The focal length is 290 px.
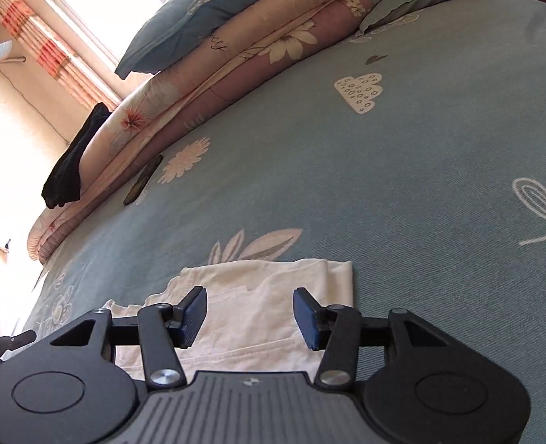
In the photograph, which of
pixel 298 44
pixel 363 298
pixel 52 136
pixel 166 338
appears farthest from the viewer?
pixel 52 136

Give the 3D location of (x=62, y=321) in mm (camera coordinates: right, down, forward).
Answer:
(-448, 215, 468)

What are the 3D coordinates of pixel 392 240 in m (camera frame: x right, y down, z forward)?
(0.088, 0.013, 0.196)

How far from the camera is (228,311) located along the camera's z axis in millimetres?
236

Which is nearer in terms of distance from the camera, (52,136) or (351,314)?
(351,314)

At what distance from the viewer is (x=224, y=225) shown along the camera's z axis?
1.099 feet

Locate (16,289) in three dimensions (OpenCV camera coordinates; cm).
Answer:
(-162.9, 43.0, 124.8)

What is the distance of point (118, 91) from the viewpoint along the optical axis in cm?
207.9

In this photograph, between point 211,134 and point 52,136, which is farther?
point 52,136

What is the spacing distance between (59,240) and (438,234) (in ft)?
4.474

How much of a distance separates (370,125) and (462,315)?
0.229 meters

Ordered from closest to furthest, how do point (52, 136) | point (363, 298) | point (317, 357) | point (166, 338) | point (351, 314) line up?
1. point (166, 338)
2. point (351, 314)
3. point (317, 357)
4. point (363, 298)
5. point (52, 136)

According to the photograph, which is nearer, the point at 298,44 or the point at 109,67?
the point at 298,44

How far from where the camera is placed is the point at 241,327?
216mm

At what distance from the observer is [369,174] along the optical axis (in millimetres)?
252

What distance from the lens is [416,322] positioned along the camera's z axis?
0.081 metres

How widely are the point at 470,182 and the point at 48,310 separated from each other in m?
0.890

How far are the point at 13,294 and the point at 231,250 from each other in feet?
6.192

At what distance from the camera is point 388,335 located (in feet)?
0.272

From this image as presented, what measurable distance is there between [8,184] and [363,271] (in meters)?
2.346

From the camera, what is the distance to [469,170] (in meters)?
0.188

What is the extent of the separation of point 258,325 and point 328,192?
13.6cm

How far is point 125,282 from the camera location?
394 millimetres
